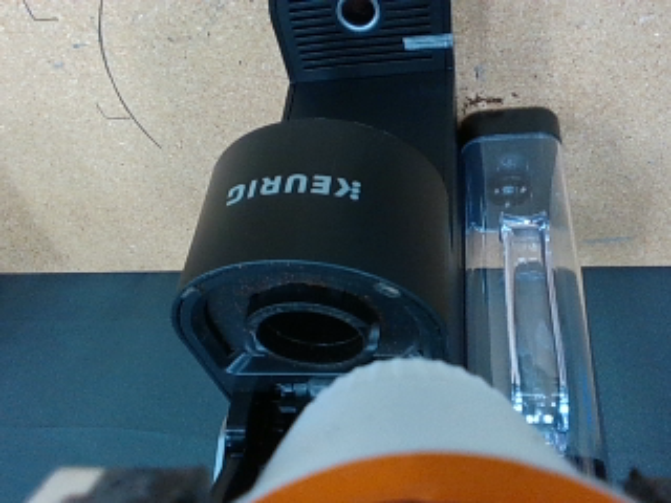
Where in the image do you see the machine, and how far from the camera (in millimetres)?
column 315, row 200, 250 mm
